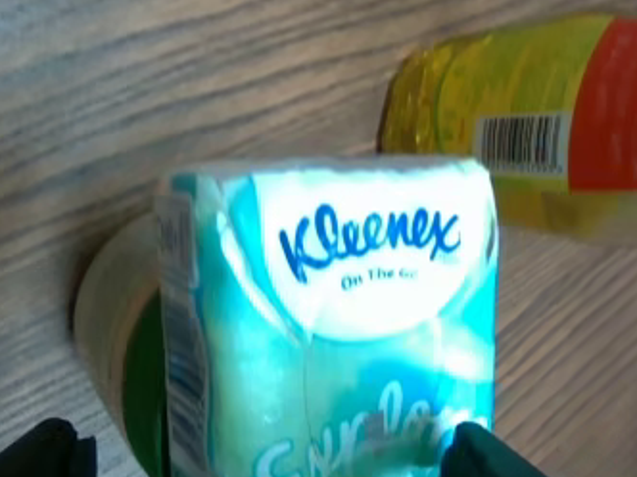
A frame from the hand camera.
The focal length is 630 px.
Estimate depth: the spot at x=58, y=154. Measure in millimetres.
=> 167
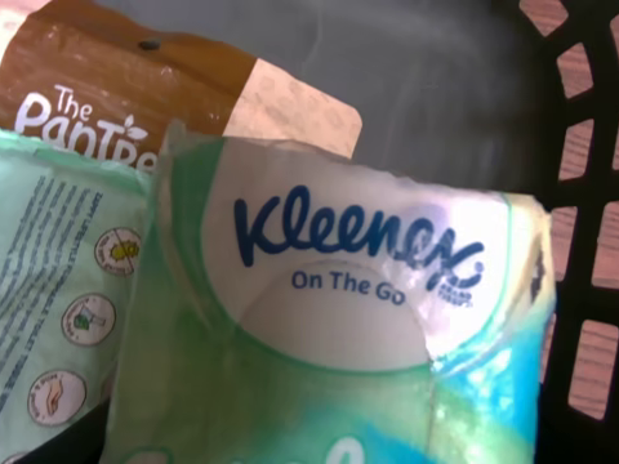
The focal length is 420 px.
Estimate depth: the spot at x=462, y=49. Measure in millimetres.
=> 165
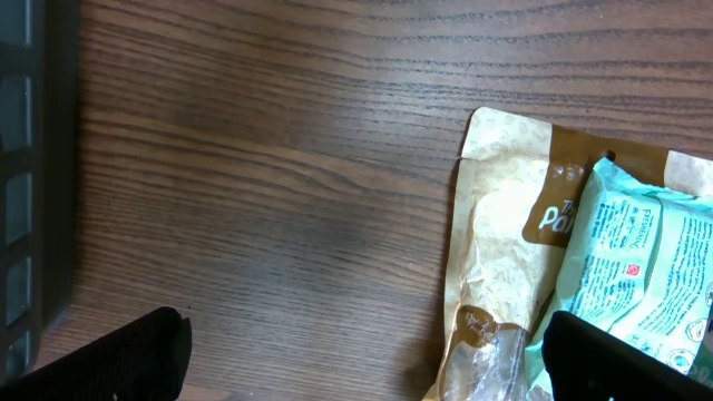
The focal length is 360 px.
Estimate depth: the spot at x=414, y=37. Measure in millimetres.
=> 174
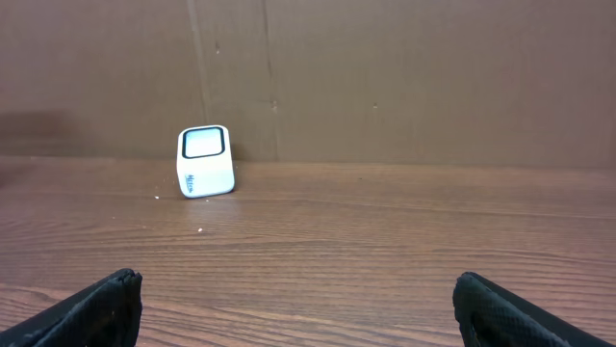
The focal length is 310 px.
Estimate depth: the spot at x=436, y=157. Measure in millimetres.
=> 596
